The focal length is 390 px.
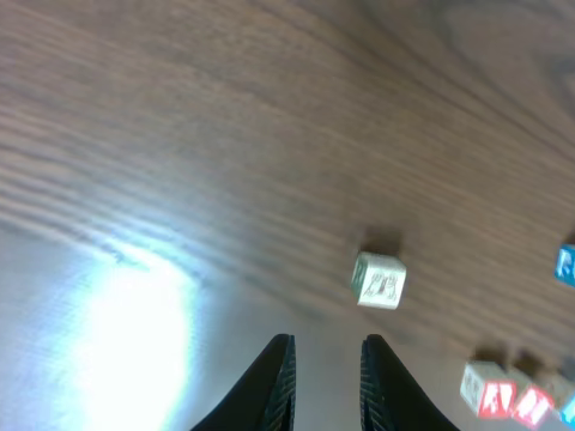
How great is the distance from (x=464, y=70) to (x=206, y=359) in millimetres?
299

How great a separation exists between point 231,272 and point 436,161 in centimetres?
17.9

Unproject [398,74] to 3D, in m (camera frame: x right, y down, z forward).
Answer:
(0.082, -0.104, 0.280)

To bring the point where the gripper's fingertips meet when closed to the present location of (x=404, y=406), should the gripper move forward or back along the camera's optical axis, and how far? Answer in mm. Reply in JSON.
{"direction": "back", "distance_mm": 36}

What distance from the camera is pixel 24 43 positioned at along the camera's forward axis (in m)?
0.261

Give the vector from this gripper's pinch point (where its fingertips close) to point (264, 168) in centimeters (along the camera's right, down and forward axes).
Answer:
(-2.5, -6.8, 19.1)

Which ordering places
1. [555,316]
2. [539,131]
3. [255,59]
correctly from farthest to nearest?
[555,316] > [539,131] > [255,59]

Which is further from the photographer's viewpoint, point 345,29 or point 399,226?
point 399,226

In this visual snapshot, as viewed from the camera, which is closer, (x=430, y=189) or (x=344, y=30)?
(x=344, y=30)

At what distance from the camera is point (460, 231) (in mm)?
306

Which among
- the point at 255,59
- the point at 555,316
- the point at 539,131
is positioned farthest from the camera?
the point at 555,316

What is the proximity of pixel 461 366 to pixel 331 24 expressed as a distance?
302mm

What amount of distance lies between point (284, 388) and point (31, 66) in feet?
0.906

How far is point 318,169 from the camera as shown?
0.947ft

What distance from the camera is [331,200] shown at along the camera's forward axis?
0.963 feet

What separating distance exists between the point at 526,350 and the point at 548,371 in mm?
36

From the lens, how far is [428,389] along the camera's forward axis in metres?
0.331

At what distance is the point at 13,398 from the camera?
11.92 inches

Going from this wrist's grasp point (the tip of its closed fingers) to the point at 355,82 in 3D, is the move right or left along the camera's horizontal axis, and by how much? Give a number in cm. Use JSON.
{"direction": "right", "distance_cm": 4.1}

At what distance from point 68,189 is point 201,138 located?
0.315ft

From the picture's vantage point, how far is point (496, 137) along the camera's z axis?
29.4 centimetres

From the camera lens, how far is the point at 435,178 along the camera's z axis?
0.974 ft

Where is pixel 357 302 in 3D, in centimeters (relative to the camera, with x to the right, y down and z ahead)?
(5.7, 7.0, 31.0)

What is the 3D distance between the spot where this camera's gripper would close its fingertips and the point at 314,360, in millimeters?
238

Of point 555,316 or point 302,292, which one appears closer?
point 302,292

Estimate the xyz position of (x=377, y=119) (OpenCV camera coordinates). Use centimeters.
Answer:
(6.8, -7.2, 28.5)

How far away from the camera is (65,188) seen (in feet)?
0.913
